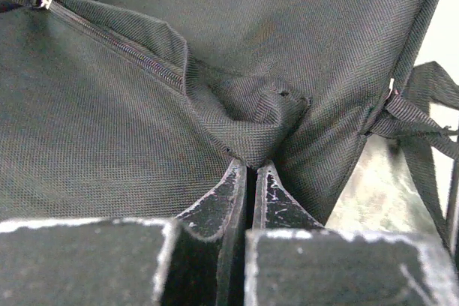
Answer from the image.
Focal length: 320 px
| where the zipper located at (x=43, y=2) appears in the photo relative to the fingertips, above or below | above |
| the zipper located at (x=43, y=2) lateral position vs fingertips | left by 155 mm |
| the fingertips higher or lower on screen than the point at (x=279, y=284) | higher |
